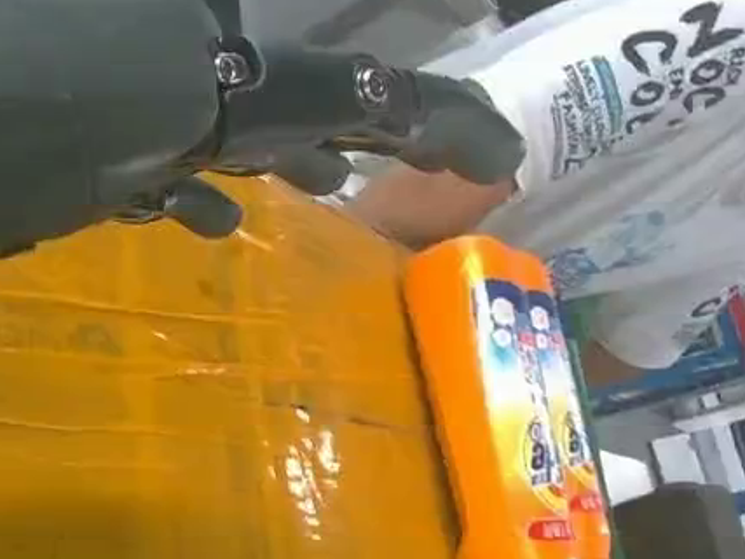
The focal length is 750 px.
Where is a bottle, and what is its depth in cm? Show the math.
Location: (468, 301)
Edge pixels: (448, 471), (553, 451)
Apparent size = sqrt((553 - 448)**2 + (471 - 451)**2) = 107 px
Physical size ~ 6.7 cm
Distance from the camera = focal length * physical size / apparent size = 750 * 6.7 / 107 = 47.0 cm
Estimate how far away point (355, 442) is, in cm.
42.6
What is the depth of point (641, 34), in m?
0.54
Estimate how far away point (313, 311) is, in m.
0.43
